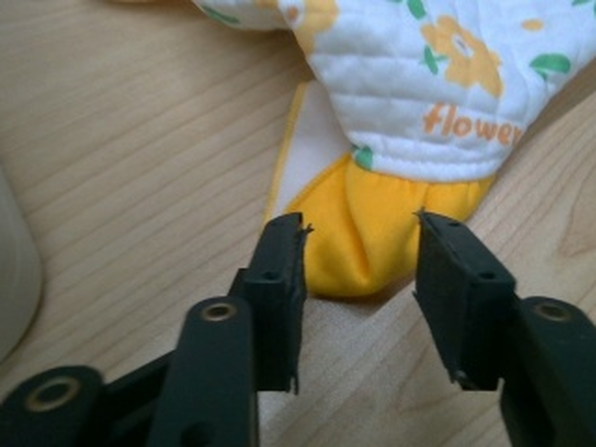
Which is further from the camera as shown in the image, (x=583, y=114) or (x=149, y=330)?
(x=583, y=114)

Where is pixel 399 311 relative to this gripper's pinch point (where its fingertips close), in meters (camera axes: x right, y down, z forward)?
(0.014, 0.019, 0.005)

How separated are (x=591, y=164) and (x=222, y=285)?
0.133m

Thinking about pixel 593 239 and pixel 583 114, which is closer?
pixel 593 239

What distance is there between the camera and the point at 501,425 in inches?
4.02

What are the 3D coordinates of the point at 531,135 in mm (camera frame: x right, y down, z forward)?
(86, -33, 144)

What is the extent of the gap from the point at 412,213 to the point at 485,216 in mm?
45

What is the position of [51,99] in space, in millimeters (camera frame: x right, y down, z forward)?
(-100, -50, 168)

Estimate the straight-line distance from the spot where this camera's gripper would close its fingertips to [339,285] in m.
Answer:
0.012

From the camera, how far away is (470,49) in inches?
4.75

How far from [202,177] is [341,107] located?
5.6 centimetres

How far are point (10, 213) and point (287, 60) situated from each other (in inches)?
4.49

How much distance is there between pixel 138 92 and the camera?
6.58 inches

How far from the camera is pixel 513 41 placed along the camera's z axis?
0.133 metres

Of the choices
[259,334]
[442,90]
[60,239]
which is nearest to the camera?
[259,334]

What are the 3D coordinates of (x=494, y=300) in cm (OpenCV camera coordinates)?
(3.4, 1.4, 6.9)

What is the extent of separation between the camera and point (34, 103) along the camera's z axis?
0.168 metres

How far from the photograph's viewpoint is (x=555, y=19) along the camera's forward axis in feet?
0.451

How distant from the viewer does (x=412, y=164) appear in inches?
4.76

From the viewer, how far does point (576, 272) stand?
119mm

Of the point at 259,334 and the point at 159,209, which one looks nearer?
the point at 259,334

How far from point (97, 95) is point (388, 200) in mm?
128

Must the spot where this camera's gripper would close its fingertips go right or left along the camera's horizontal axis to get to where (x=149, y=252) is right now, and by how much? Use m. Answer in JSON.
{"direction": "left", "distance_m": 0.064}

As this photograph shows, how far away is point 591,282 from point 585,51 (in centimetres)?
8.2

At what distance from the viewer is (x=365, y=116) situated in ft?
0.399

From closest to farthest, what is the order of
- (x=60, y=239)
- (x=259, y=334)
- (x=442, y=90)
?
1. (x=259, y=334)
2. (x=442, y=90)
3. (x=60, y=239)

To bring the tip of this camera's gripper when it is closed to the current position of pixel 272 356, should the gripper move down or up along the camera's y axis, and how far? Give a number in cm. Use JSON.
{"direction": "down", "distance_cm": 1.8}
